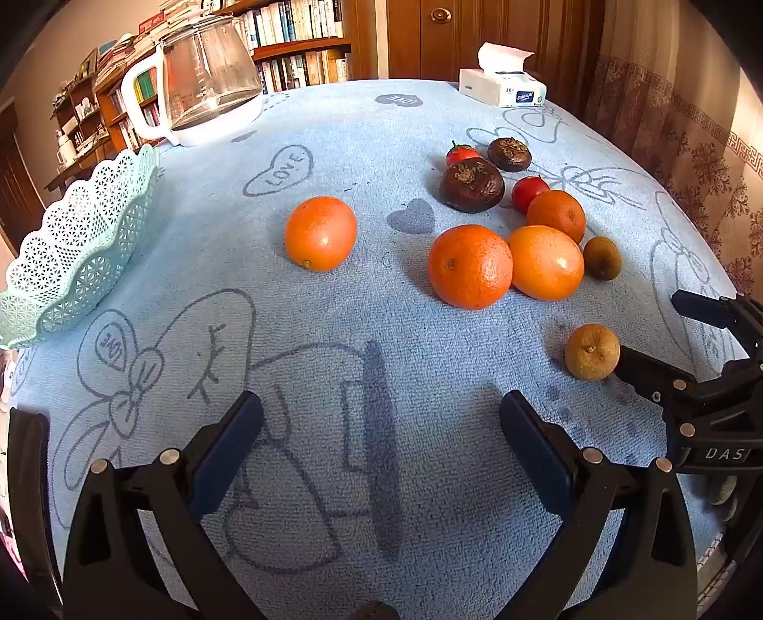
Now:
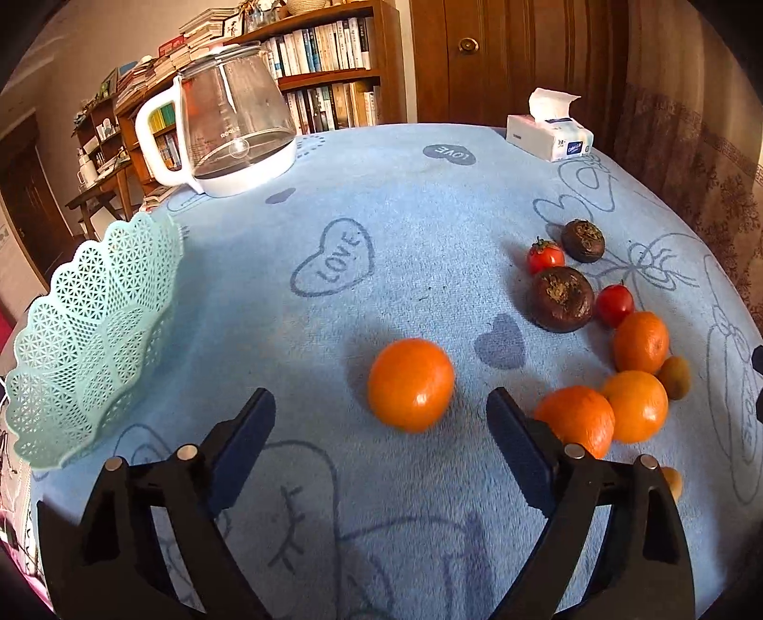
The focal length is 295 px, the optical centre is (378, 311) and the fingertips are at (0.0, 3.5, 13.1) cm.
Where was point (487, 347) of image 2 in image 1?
[399, 219]
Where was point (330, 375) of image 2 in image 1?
[263, 242]
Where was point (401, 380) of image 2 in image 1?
[310, 226]
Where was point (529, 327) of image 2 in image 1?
[442, 208]
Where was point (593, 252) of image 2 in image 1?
[516, 161]
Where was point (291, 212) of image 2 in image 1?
[251, 146]
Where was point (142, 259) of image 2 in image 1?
[123, 189]
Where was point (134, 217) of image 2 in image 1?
[119, 155]
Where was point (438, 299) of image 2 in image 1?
[361, 190]
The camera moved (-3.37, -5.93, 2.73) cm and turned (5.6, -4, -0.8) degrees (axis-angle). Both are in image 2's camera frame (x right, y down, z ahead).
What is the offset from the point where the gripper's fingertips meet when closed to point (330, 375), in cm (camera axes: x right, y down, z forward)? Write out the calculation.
Same point in image 1: (263, 242)
Lens distortion: too large to triangulate
Depth ≈ 14.8 cm
Right of the camera = (x - centre x) * depth / focal length = (330 - 378) * 14.8 / 295 = -2.4 cm
Down from the camera = (y - centre y) * depth / focal length = (375 - 311) * 14.8 / 295 = 3.2 cm
Offset = (right, down, depth) - fingertips = (-2.4, 3.2, 14.8) - (0.0, 3.5, 13.1) = (-2.4, -0.3, 1.7) cm
Between the fingers? no
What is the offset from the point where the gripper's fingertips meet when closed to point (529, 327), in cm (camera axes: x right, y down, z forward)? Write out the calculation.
Same point in image 1: (442, 208)
Lens distortion: too large to triangulate
Depth ≈ 15.7 cm
Right of the camera ≈ 8.9 cm
Down from the camera ≈ 0.9 cm
Offset = (right, down, depth) - fingertips = (8.9, 0.9, 15.7) - (0.0, 3.5, 13.1) = (8.9, -2.6, 2.6) cm
Between the fingers? no
